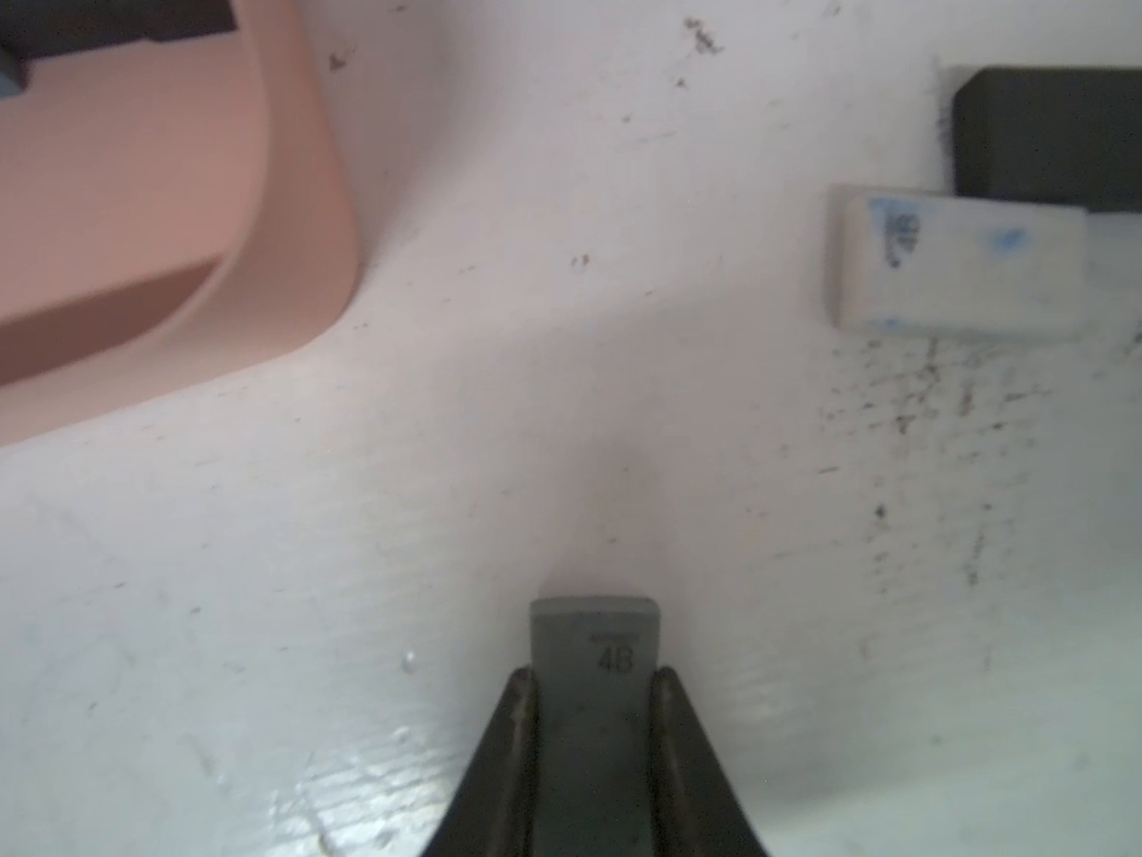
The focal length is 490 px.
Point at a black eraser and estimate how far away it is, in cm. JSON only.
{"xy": [1095, 140], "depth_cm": 9.7}
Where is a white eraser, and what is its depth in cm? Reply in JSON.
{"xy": [949, 265], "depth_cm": 9.5}
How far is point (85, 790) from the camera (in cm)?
9.8
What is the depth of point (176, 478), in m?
0.100
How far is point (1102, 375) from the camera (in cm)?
10.5
